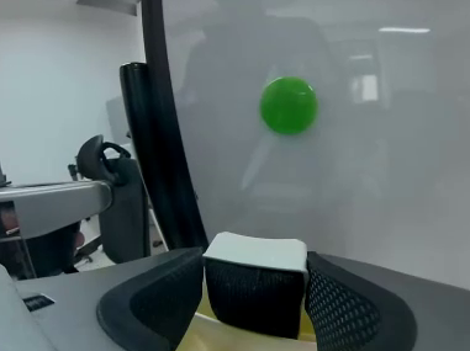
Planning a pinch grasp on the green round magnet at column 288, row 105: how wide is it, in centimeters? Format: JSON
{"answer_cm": 3}
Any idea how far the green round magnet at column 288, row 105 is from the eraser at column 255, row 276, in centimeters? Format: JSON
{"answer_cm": 9}
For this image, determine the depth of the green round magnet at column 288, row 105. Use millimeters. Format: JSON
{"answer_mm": 99}
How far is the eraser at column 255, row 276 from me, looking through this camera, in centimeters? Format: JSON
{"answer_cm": 8}
